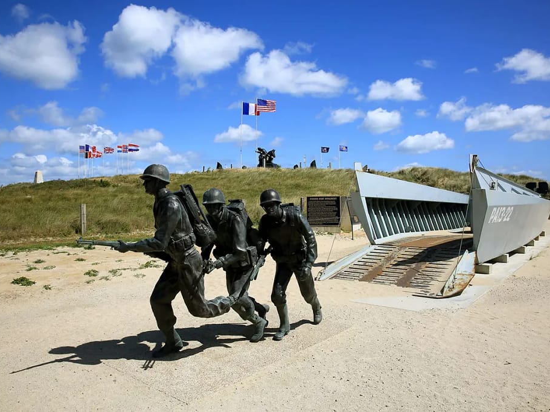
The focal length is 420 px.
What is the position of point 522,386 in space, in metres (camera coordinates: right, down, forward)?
(2.38, 1.73, 4.03)

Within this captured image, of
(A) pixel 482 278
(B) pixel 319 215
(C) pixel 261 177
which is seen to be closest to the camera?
(A) pixel 482 278

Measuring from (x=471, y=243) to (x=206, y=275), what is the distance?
723cm

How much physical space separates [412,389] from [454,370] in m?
0.73

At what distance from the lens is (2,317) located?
6.81 m

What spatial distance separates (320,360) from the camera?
4.77 meters

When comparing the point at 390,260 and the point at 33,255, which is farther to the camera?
the point at 33,255

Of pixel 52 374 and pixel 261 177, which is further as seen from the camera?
pixel 261 177

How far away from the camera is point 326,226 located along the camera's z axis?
19.2 metres

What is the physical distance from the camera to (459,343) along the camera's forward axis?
5293 mm

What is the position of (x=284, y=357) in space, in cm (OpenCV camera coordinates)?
(11, 174, 488)

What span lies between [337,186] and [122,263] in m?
27.8

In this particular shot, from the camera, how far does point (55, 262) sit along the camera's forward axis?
12.2 meters

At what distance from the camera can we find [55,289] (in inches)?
352

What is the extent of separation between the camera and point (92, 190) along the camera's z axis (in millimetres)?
36805

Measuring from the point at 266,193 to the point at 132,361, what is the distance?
8.08 ft

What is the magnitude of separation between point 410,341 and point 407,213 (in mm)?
10697

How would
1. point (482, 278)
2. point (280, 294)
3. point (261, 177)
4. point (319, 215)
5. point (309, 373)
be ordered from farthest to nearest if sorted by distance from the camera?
point (261, 177), point (319, 215), point (482, 278), point (280, 294), point (309, 373)

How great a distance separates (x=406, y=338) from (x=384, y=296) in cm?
266

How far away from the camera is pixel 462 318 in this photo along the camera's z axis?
6.38 metres

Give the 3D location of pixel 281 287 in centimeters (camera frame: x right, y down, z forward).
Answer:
(9, 106, 552)

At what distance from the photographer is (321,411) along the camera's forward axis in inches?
142

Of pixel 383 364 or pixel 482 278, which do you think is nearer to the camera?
pixel 383 364
